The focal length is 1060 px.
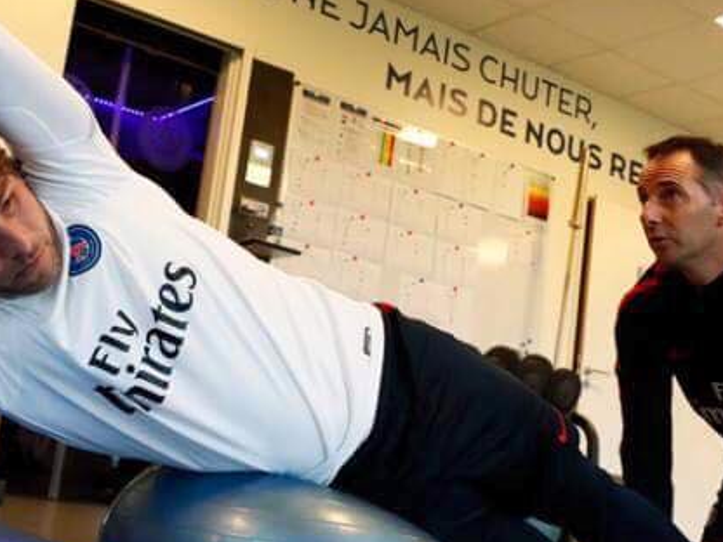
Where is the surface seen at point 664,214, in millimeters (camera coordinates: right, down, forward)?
(706, -136, 2569)

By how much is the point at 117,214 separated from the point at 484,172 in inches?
171

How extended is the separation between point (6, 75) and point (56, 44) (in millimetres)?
2858

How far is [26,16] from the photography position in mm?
4089

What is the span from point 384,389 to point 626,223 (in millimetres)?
4835

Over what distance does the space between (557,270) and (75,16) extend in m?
3.07

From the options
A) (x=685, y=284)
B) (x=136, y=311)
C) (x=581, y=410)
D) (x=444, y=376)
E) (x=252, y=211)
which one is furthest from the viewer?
(x=581, y=410)

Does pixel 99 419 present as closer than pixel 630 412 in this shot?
Yes

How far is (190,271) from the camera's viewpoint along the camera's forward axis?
1.72 meters

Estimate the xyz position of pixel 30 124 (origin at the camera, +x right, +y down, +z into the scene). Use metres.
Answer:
(-0.51, -0.23, 1.57)

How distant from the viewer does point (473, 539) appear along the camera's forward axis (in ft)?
7.17

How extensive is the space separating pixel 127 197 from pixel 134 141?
348 centimetres

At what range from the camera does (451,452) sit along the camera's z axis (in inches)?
82.3

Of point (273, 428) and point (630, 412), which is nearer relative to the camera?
point (273, 428)

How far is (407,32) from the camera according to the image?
18.4 feet

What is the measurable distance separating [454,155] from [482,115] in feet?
1.11

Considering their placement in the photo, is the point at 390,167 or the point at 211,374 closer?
the point at 211,374

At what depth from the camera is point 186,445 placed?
1834 mm

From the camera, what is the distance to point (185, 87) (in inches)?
205

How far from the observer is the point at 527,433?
85.5 inches

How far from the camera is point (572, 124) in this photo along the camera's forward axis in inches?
251

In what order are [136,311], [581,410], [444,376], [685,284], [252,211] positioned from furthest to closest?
1. [581,410]
2. [252,211]
3. [685,284]
4. [444,376]
5. [136,311]

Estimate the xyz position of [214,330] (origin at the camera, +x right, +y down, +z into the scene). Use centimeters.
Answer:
(-24, 10, 172)
